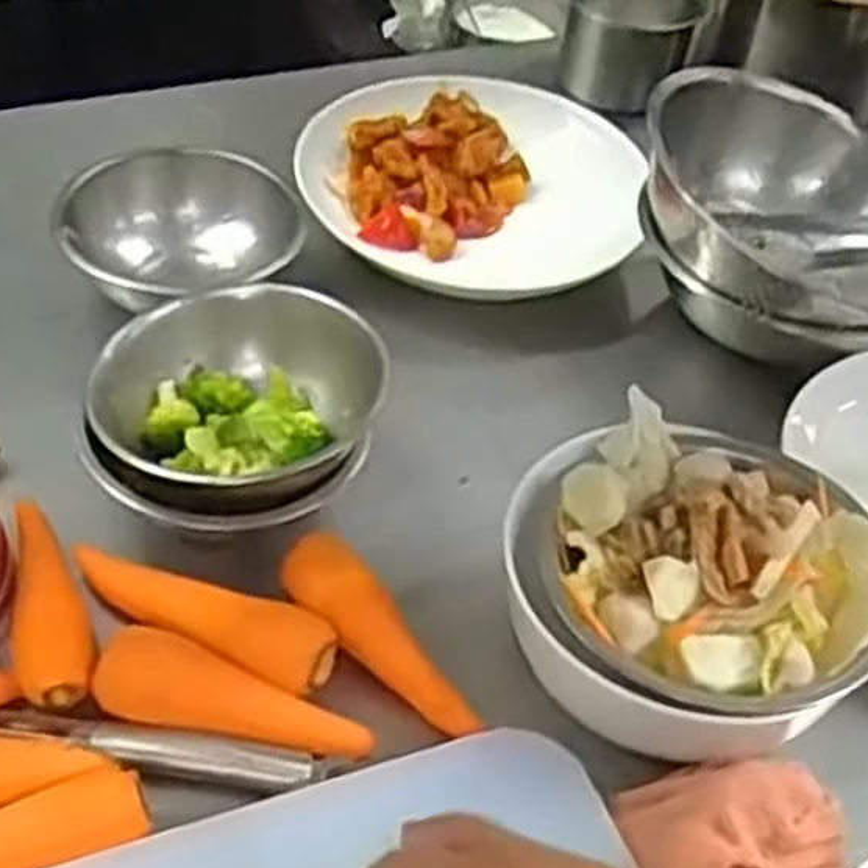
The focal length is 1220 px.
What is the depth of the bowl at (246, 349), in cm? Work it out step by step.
Edges: (83, 395), (385, 395)
Actual span ~ 16.2 cm
Apparent span = 385 - 83 = 302 px
Distance = focal length * actual span / apparent span = 1220 * 16.2 / 302 = 65.4 cm
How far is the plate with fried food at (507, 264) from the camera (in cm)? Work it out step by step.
Edges: (291, 166), (638, 200)
Actual span ~ 25.2 cm
Apparent span = sqrt((638 - 291)**2 + (200 - 166)**2) = 349 px
Distance = focal length * actual span / apparent span = 1220 * 25.2 / 349 = 88.1 cm
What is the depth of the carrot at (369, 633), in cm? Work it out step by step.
Edges: (293, 544), (480, 731)
Actual span ~ 13.1 cm
Apparent span = sqrt((480 - 293)**2 + (731 - 544)**2) = 264 px
Distance = focal length * actual span / apparent span = 1220 * 13.1 / 264 = 60.5 cm
